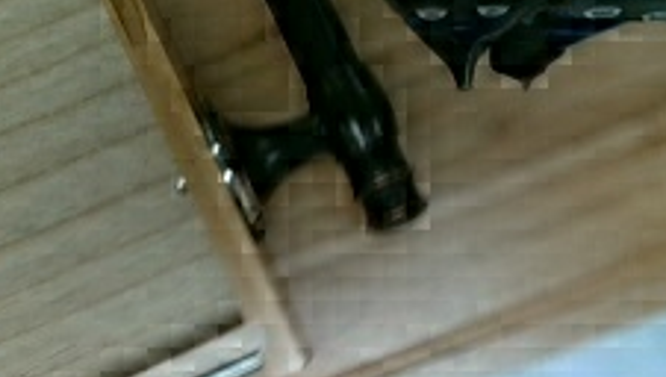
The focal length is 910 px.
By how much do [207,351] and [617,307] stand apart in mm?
182

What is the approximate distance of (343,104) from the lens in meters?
0.32

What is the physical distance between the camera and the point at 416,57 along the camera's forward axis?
1.286 feet

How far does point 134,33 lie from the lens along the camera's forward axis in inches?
11.91

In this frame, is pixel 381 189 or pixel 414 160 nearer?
pixel 381 189

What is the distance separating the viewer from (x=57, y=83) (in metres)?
0.39

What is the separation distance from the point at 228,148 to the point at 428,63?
123 mm

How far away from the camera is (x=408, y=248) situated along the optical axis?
38.3 cm

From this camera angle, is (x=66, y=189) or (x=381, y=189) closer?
(x=381, y=189)

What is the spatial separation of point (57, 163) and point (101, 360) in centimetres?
8.5

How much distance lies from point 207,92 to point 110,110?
0.04 m

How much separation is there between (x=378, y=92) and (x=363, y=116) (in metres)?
0.01

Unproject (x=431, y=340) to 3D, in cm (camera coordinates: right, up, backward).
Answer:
(4.1, -6.4, -37.9)

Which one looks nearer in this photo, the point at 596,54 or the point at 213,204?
the point at 213,204

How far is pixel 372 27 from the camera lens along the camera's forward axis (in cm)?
39.4

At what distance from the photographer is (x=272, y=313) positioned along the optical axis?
11.38 inches

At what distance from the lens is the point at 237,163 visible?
0.30 meters

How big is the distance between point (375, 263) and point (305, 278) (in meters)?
0.03

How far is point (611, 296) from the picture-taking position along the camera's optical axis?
1.245 feet

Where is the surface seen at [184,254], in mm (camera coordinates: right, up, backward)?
(-63, -28, -380)

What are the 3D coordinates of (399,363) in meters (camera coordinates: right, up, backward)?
(0.028, -0.074, -0.378)
